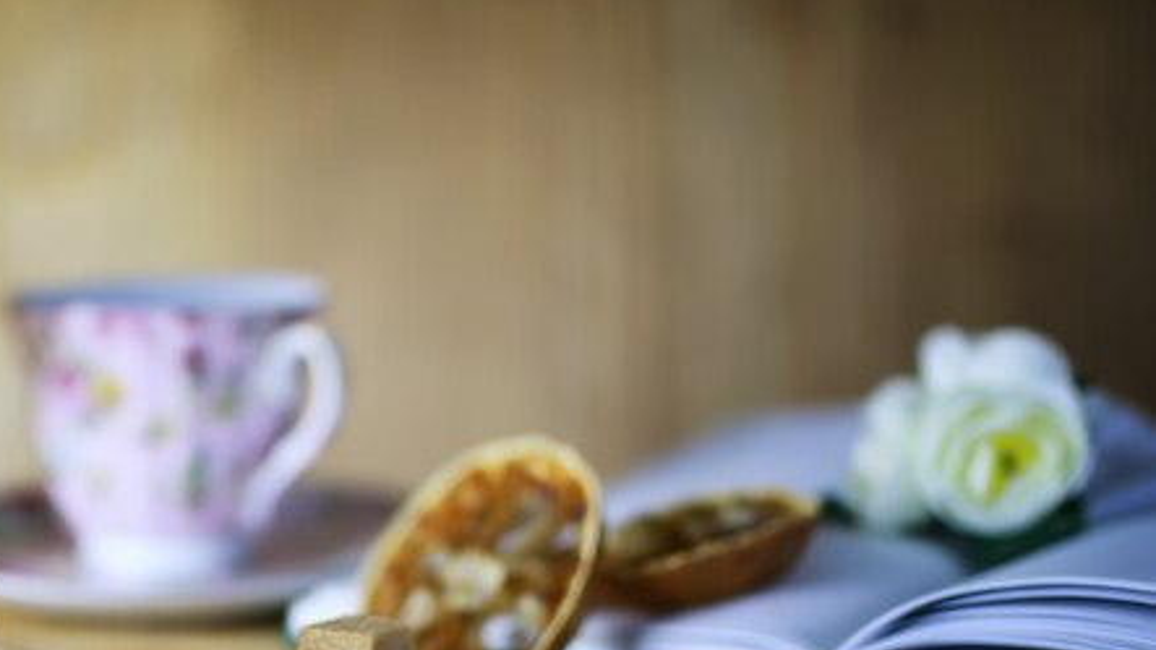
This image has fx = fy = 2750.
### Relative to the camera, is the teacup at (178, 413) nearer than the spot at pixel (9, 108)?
Yes

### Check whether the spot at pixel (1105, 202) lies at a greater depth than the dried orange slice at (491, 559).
Yes

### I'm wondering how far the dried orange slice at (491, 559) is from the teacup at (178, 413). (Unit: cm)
Roughly 12.0 centimetres

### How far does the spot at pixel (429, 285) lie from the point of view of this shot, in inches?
Roughly 37.7 inches

